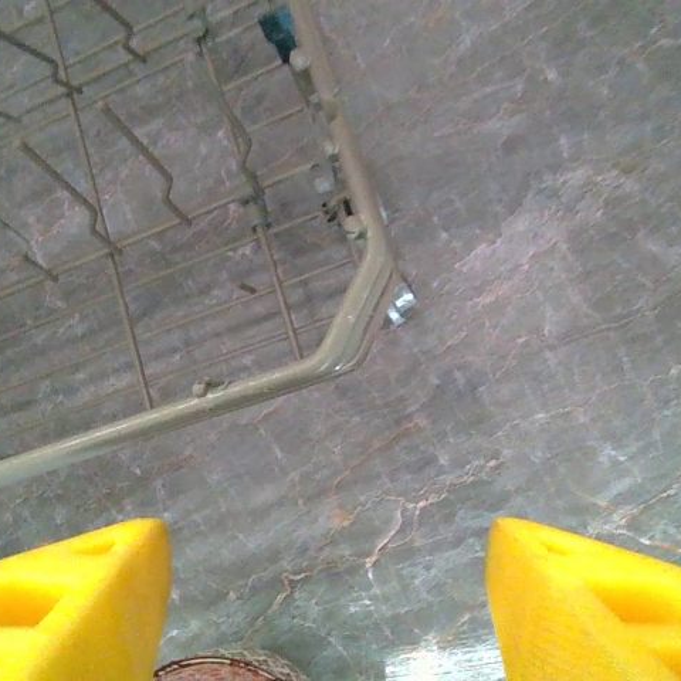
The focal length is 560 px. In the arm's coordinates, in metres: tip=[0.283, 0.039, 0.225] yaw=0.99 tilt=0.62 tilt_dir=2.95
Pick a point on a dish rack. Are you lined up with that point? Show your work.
Dish rack: at (75, 270)
Where the gripper would land if lowered straight down: (428, 445)
Error right in the image ≈ -0.221 m
Error up in the image ≈ 0.106 m
Image right, in the arm's axes = (cos(yaw), sin(yaw)) = (cos(0.99), sin(0.99)) = (0.549, 0.836)
Image up, in the arm's axes = (-sin(yaw), cos(yaw)) = (-0.836, 0.549)
Move = error right * image right + error up * image up = -0.221 * (0.549, 0.836) + 0.106 * (-0.836, 0.549) = (-0.210, -0.127) m
Goal = tip + move = (0.283, 0.039) + (-0.210, -0.127) = (0.073, -0.088) m
Length of the move = sqrt((-0.210)^2 + (-0.127)^2) = 0.245 m
Lined up (within 0.02 m)? 0.245 >= 0.02, so no
